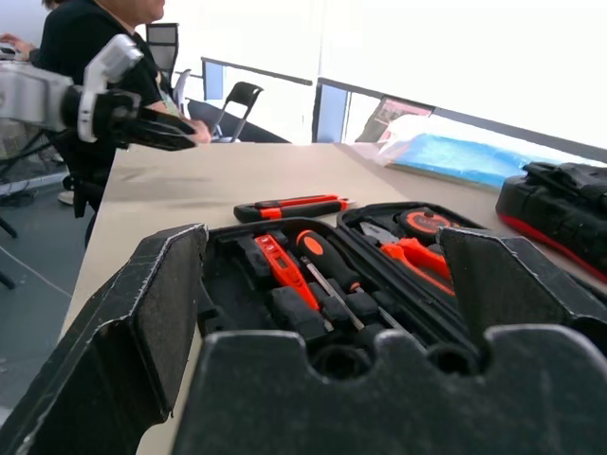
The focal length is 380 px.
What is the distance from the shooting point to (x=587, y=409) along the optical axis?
42 mm

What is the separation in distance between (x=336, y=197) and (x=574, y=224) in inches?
10.12

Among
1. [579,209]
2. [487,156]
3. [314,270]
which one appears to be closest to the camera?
[314,270]

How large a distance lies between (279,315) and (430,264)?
14.4 centimetres

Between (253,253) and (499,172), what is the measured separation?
0.459 meters

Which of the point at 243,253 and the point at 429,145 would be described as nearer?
the point at 243,253

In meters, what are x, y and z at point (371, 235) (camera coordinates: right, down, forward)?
(0.067, 0.010, 0.355)

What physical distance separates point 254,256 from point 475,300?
24.2 centimetres

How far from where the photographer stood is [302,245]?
0.335 metres

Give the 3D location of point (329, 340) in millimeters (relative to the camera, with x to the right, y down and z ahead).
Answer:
(19, 75, 243)

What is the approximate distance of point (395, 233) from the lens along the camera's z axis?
0.369 meters

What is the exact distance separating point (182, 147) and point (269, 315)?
9.89 inches

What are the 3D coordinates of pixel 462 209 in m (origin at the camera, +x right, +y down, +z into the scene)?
(0.216, -0.020, 0.498)

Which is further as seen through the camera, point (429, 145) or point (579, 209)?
point (429, 145)

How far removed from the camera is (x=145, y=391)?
0.063 meters

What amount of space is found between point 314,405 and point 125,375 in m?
0.034

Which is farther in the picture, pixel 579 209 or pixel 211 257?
pixel 579 209

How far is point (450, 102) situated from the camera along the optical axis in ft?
3.353

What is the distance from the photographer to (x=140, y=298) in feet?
0.200

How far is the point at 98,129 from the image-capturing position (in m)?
0.387

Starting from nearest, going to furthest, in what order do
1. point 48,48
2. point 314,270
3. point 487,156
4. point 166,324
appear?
1. point 166,324
2. point 314,270
3. point 487,156
4. point 48,48

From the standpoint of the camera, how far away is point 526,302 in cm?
6.6

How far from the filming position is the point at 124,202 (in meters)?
0.424
